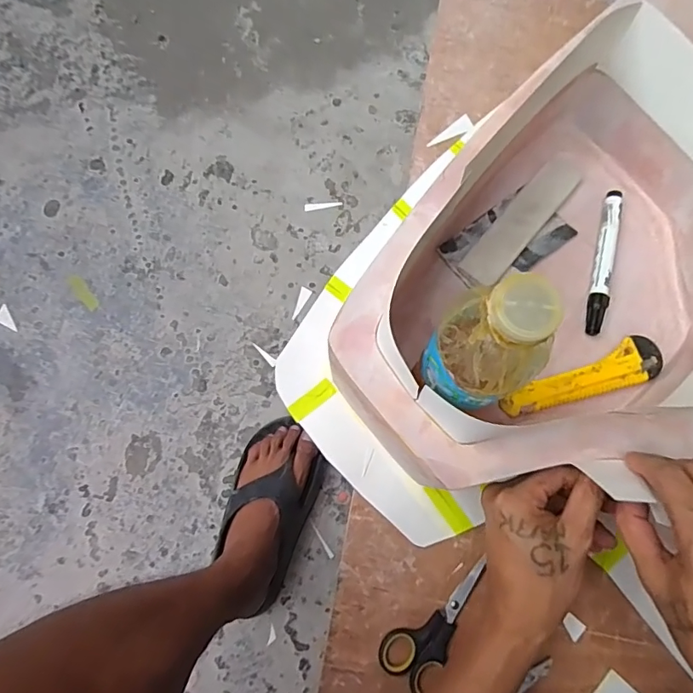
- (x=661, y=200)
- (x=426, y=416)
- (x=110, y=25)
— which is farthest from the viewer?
(x=110, y=25)

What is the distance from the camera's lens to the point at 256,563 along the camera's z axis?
21.61 inches

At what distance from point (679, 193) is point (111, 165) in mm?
798

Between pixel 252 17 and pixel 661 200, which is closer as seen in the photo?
pixel 661 200

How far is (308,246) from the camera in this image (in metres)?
0.774

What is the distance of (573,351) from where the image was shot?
16.79 inches

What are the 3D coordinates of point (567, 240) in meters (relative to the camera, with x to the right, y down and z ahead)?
(0.209, -0.100, 0.457)

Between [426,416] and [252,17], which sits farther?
[252,17]

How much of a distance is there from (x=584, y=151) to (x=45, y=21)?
0.961 meters

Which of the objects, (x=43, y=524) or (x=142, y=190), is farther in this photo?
(x=142, y=190)

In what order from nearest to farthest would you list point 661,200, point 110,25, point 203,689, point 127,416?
point 661,200, point 203,689, point 127,416, point 110,25

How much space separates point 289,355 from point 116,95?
663 mm

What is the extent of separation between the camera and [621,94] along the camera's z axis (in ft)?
1.404

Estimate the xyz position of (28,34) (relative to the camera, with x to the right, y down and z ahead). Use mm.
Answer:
(-566, -555, 862)

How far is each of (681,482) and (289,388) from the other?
31.3 centimetres

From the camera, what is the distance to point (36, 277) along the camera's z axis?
0.750 m

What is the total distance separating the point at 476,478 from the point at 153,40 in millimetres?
931

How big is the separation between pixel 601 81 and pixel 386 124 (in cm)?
45.4

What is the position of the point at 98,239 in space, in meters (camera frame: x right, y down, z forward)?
(-0.390, -0.168, 0.761)

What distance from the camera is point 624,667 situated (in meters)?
0.419

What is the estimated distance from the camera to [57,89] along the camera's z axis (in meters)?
0.826

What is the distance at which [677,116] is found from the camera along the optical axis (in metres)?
0.396

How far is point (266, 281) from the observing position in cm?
75.3
